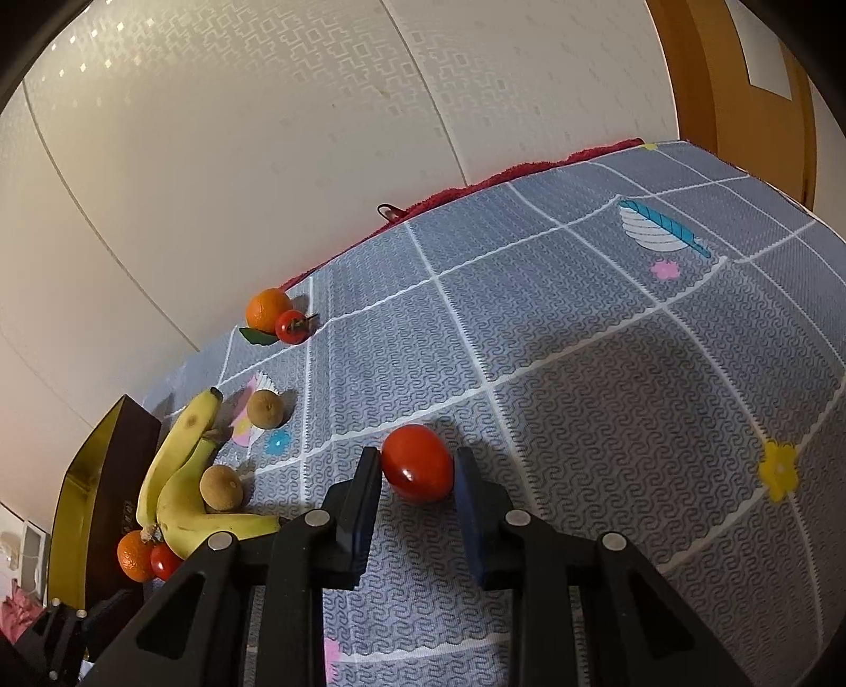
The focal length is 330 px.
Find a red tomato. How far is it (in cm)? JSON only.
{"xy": [415, 458], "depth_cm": 11.5}
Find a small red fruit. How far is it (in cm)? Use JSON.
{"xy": [292, 325], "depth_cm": 22.8}
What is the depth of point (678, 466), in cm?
9.1
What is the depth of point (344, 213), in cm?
30.7
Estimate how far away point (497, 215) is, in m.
0.249
